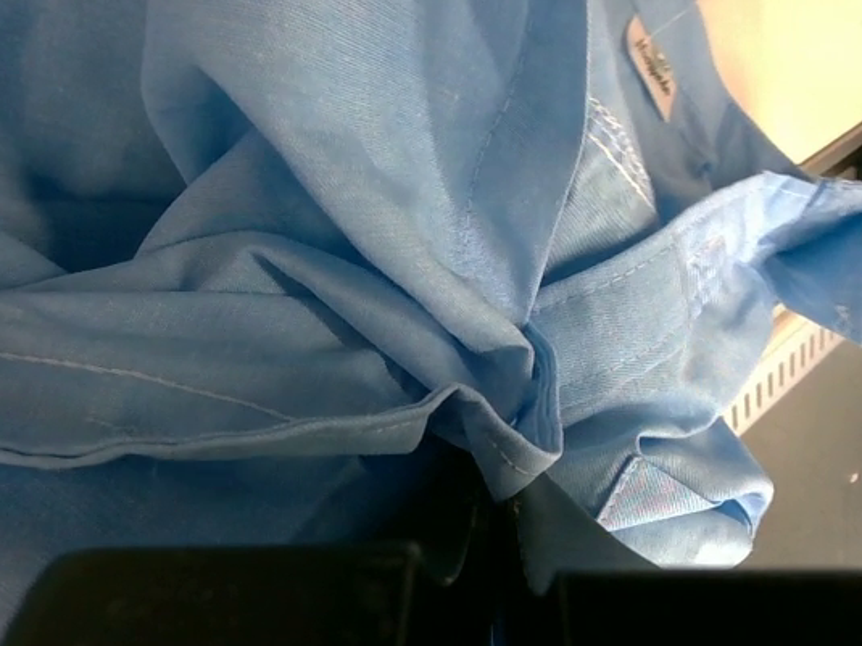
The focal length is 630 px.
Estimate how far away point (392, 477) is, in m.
0.11
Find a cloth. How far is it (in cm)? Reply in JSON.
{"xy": [302, 221], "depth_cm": 12.4}
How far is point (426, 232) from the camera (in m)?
0.12
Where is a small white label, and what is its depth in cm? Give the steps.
Pixel: (650, 60)
Endpoints: (630, 21), (671, 103)
Size in pixels = sqrt((671 - 630)^2 + (103 - 21)^2) = 92 px
Actual size ≈ 3.2 cm
Depth = focal length * actual size / size in pixels = 630 * 3.2 / 92 = 21.9 cm
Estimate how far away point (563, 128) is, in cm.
14.0
